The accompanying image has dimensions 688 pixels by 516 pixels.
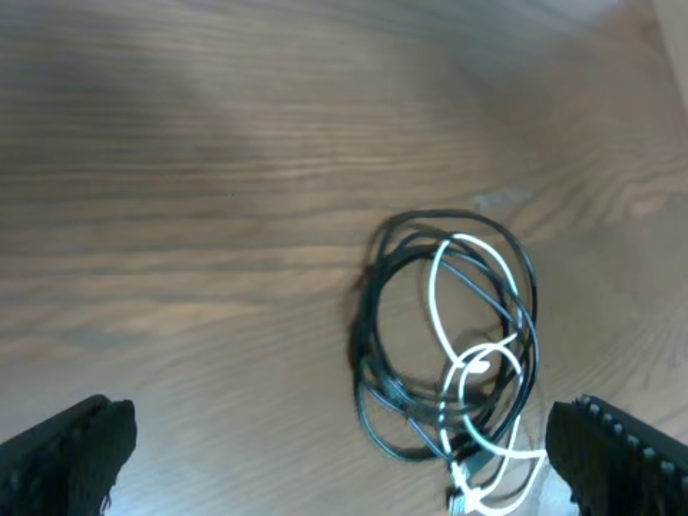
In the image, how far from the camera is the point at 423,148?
37.5cm

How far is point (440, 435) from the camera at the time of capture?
327 mm

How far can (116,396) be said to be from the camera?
0.738ft

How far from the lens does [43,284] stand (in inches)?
8.56

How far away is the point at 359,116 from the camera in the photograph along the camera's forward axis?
34.4 cm

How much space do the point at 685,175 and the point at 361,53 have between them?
0.570m

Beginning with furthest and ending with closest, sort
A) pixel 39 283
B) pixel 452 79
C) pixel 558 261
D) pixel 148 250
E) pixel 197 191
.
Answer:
1. pixel 558 261
2. pixel 452 79
3. pixel 197 191
4. pixel 148 250
5. pixel 39 283

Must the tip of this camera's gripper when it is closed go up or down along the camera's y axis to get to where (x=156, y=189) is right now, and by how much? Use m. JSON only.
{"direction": "up", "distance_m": 0.071}

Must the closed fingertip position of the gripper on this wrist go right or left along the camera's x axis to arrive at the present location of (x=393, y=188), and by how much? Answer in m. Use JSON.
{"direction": "right", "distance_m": 0.037}

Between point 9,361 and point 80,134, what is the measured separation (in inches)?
4.56

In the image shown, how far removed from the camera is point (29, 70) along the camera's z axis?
0.759ft

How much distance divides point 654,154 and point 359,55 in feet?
1.587

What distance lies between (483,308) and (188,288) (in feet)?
0.770

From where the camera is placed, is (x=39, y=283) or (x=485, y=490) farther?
(x=485, y=490)

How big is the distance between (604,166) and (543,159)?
4.73 inches

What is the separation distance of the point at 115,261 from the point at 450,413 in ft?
0.773

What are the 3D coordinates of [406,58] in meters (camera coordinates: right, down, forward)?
(0.052, -0.166, 0.385)

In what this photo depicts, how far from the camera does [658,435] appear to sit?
0.078 m

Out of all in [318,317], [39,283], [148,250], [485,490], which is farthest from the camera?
[485,490]

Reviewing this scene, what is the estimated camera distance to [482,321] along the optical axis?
0.373 m

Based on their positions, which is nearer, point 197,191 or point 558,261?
point 197,191

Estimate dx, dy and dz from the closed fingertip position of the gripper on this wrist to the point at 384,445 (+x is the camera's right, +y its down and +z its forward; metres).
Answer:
(0.027, 0.087, 0.204)

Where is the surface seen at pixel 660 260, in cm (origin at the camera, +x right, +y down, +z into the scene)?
(38.9, 0.3, 56.7)

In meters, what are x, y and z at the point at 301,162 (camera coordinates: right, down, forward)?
(-0.028, -0.063, 0.309)

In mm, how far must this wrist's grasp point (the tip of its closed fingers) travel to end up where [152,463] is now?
176

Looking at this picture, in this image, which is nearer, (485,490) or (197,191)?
(197,191)

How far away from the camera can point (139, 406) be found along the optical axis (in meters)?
0.230
